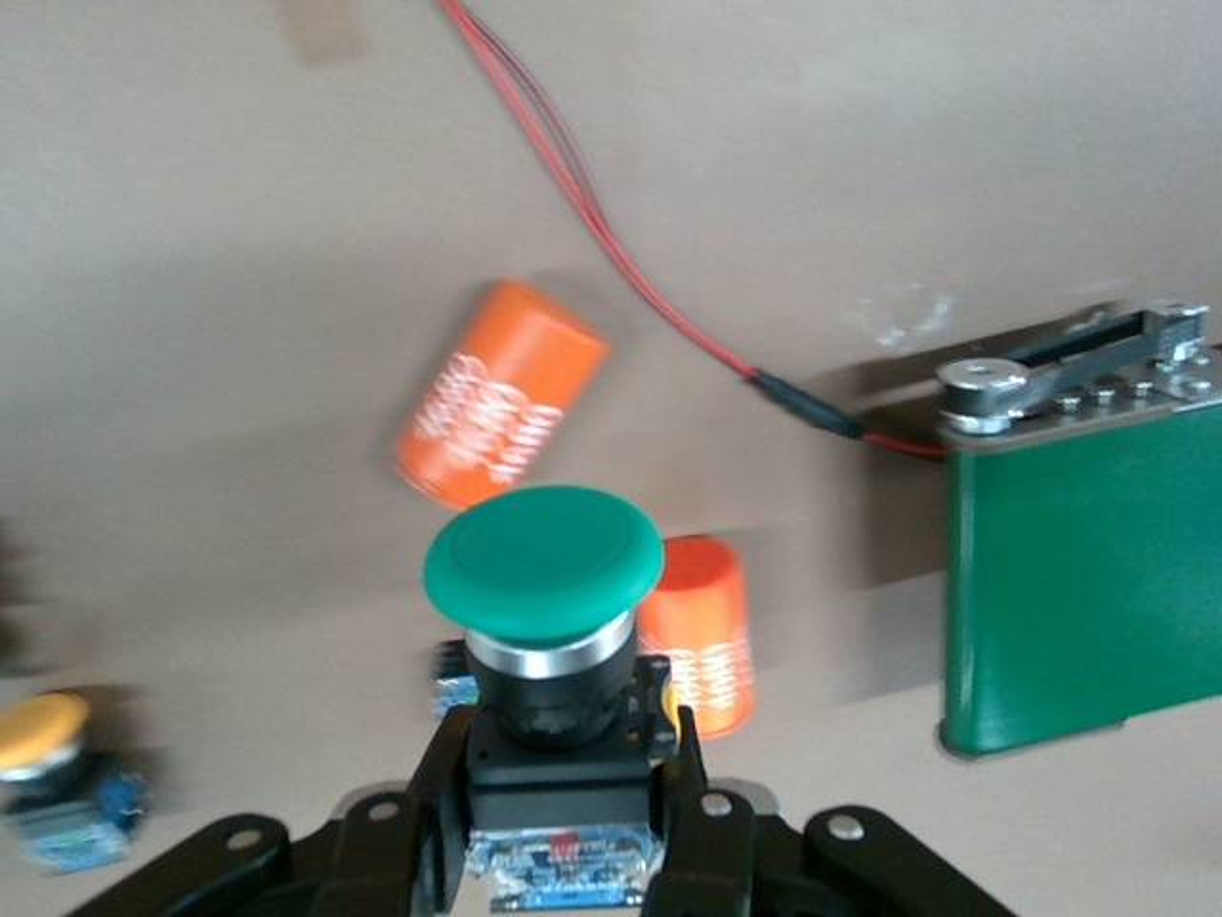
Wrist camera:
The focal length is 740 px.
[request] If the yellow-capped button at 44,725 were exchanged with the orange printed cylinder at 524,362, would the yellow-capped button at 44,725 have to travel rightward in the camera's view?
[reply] Yes
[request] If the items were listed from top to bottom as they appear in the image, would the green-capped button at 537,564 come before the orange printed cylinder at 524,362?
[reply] No
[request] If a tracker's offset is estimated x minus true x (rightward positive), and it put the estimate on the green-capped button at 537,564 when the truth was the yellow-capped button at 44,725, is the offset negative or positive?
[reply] Positive
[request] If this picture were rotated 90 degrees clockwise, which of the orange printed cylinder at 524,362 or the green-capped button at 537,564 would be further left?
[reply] The green-capped button
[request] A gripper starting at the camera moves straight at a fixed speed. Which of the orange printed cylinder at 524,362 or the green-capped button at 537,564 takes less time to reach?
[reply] The green-capped button
